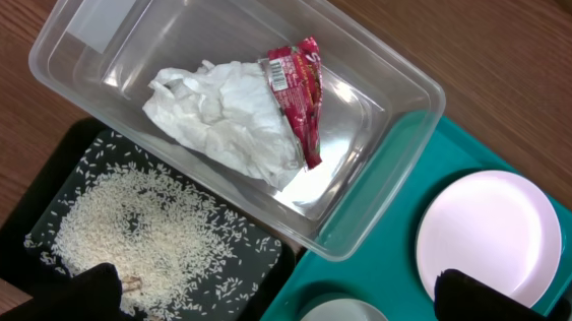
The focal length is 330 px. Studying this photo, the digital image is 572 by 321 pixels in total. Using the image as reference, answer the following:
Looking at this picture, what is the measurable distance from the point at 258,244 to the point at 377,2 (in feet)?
1.05

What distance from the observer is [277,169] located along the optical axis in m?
0.35

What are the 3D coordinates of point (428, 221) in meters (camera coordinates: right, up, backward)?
(0.170, -0.074, -0.396)

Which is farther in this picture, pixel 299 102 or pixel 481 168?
pixel 481 168

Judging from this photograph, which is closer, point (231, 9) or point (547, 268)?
point (231, 9)

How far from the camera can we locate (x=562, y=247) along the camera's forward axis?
1.387 ft

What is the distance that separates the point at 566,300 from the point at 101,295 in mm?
534

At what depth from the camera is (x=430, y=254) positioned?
39.9 centimetres

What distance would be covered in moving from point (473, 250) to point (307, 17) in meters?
0.34

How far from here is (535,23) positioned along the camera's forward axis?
41.8cm

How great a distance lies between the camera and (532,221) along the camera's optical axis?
413 mm

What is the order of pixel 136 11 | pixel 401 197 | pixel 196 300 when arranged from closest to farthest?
1. pixel 136 11
2. pixel 196 300
3. pixel 401 197

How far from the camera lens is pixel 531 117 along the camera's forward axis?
0.42 meters

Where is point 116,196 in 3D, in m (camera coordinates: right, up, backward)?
(-0.190, -0.040, -0.363)

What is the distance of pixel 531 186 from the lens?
0.40 metres

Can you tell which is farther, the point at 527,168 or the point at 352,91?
the point at 527,168

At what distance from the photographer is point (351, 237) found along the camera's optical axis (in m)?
0.30

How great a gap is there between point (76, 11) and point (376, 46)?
256mm

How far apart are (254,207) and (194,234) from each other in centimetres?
11.9

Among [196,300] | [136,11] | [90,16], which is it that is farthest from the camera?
[196,300]

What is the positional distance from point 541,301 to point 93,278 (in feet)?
1.73

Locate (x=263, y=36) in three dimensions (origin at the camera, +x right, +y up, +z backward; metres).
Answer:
(-0.026, 0.141, -0.376)

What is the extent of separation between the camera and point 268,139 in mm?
351
